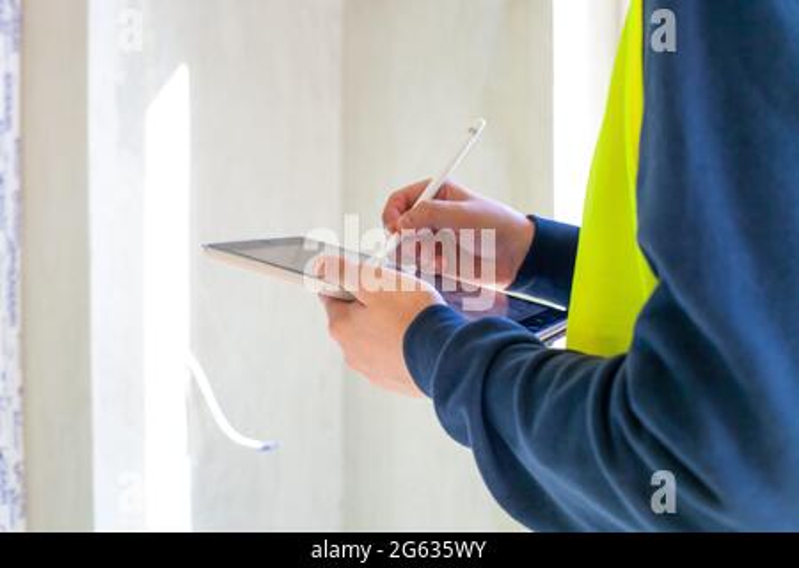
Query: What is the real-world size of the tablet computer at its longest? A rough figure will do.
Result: Probably 0.26m.
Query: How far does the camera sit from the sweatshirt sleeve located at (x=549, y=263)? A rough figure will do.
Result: Looks like 0.80m.
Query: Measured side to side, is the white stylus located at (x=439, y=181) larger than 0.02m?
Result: no
